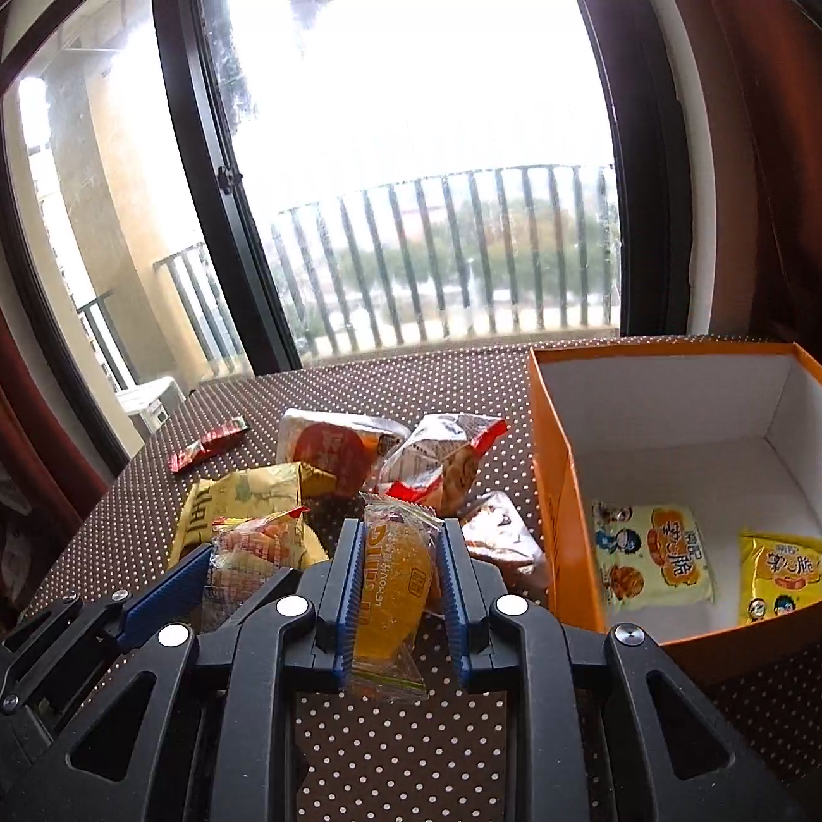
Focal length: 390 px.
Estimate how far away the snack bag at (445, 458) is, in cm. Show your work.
Real span: about 6.4 cm
Edges: (409, 436), (475, 477)
Apparent span = sqrt((475 - 409)^2 + (477 - 436)^2) = 78 px
Depth = focal length * real span / apparent span = 390 * 6.4 / 78 = 32.0 cm
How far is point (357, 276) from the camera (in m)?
0.739
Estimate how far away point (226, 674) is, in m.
0.063
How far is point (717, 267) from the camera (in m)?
0.436
